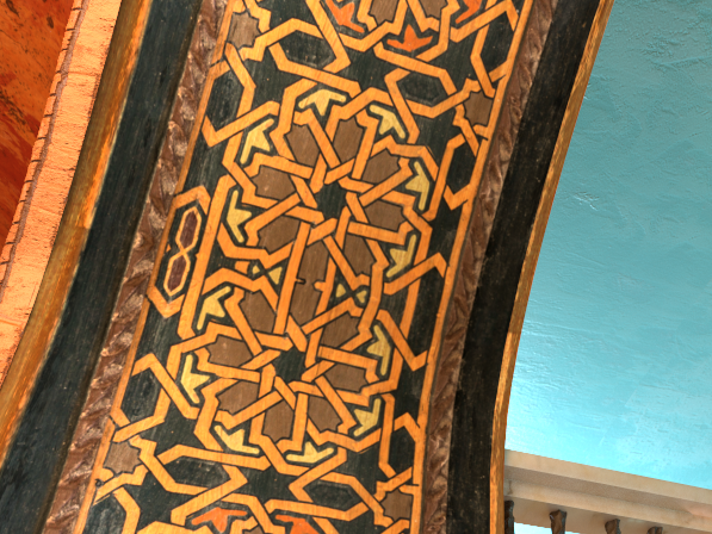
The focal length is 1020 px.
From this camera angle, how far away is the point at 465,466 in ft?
8.63

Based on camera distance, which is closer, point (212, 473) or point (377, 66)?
point (212, 473)

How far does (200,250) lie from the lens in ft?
9.01

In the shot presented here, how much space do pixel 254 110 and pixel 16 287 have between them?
0.68 metres

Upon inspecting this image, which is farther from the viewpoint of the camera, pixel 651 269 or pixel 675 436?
pixel 675 436

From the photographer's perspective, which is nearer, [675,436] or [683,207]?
[683,207]

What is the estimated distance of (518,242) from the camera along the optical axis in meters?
2.87

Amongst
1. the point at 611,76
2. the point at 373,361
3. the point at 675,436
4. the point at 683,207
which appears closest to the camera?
the point at 373,361

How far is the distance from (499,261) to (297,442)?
0.74 meters

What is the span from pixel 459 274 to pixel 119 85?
3.03ft

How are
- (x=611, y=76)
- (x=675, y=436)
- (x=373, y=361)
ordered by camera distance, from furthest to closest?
(x=675, y=436) → (x=611, y=76) → (x=373, y=361)

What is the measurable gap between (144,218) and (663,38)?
67.8 inches

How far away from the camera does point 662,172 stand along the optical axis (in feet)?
12.1

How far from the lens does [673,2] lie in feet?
10.7

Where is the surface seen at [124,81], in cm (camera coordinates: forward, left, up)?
(276, 53, 43)

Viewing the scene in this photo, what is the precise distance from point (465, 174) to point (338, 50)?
45cm

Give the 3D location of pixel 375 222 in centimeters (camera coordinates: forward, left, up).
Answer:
(282, -5, 12)

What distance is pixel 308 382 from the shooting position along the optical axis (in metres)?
2.68

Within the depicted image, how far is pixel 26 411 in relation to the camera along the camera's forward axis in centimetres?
247

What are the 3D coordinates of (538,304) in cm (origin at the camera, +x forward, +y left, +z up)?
(417, -72, -14)

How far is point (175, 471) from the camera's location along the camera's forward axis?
2435mm

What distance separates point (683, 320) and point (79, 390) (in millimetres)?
2522

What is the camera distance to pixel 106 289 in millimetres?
2684
